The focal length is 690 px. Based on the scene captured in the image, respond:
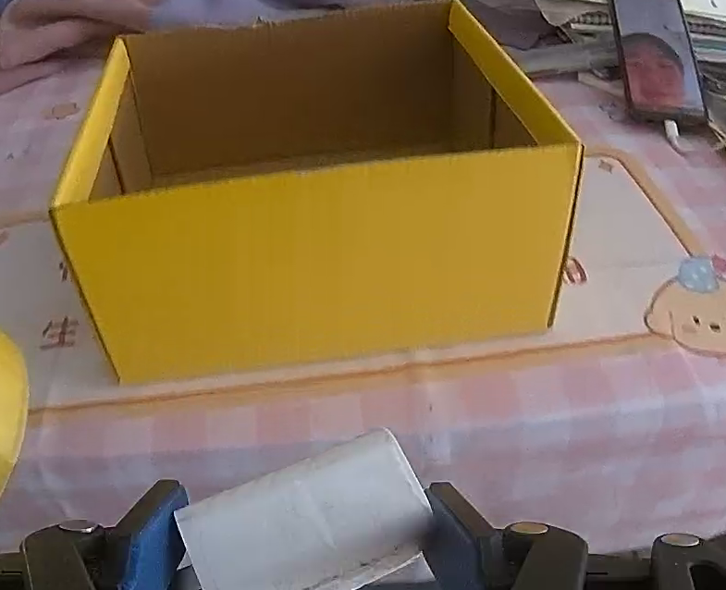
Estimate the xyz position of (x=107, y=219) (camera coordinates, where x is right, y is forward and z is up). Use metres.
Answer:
(-0.108, 0.280, 0.033)

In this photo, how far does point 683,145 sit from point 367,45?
275mm

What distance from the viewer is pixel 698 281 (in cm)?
40.4

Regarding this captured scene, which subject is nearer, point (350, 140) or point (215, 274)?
point (215, 274)

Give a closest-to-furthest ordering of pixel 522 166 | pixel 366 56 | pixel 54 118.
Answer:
pixel 522 166, pixel 366 56, pixel 54 118

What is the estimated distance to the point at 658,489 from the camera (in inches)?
15.19

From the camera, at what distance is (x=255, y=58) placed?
0.45m

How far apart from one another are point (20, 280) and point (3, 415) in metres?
0.33

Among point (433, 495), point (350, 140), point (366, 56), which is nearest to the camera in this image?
point (433, 495)

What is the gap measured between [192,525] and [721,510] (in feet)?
1.39

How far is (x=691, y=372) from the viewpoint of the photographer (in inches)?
13.79

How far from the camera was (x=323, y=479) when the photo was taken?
0.13 m

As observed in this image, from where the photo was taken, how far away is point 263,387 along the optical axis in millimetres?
349

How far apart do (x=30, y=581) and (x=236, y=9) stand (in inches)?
26.65

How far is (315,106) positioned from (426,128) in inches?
3.32

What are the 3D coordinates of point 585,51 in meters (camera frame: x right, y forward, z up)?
(0.214, 0.605, 0.231)

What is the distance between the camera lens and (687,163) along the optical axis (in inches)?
19.88

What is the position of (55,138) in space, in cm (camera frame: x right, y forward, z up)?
(-27.4, 56.9, 14.5)

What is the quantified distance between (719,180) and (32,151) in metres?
0.58

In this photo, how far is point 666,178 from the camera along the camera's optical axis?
0.49 m

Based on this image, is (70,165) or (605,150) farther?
(605,150)

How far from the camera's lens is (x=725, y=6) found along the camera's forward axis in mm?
582

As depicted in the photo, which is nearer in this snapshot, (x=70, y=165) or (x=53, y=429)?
(x=70, y=165)
